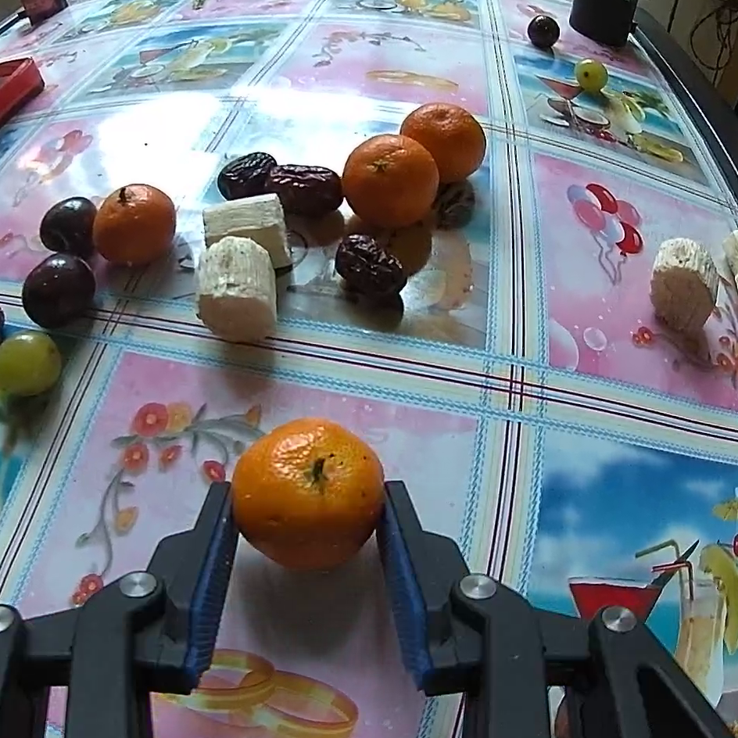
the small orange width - 35 mm
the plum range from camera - 257 mm
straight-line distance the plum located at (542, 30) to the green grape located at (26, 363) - 389 mm
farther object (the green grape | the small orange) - the green grape
